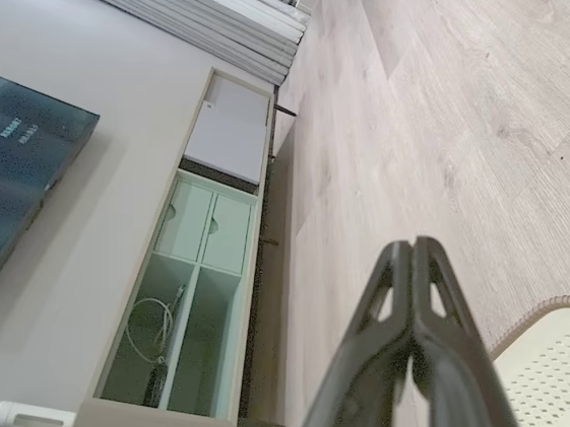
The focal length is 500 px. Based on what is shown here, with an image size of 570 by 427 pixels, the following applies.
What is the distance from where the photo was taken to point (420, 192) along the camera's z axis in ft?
3.839

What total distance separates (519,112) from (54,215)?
72.44 inches

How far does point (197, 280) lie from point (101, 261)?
1.578 feet

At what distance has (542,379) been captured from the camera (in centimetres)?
52.0

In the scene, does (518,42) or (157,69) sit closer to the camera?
(518,42)

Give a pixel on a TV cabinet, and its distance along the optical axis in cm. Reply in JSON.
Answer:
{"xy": [175, 315], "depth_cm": 179.0}

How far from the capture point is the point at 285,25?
396.9 centimetres

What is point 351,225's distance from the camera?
5.073 feet

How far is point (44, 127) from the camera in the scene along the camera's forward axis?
237.2 cm

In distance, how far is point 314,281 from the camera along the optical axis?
67.08 inches

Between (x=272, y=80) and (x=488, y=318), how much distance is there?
3.611m

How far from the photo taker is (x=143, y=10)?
3.948 metres

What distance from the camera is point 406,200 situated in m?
1.224

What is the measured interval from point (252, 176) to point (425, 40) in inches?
41.76

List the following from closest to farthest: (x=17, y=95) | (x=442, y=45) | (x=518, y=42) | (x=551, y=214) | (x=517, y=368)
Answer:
(x=517, y=368)
(x=551, y=214)
(x=518, y=42)
(x=442, y=45)
(x=17, y=95)

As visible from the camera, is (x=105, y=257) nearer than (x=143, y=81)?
Yes

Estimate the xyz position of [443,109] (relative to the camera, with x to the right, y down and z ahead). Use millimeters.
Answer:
(383, -253, 1184)

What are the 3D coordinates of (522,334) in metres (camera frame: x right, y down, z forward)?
(0.244, 0.129, 0.497)
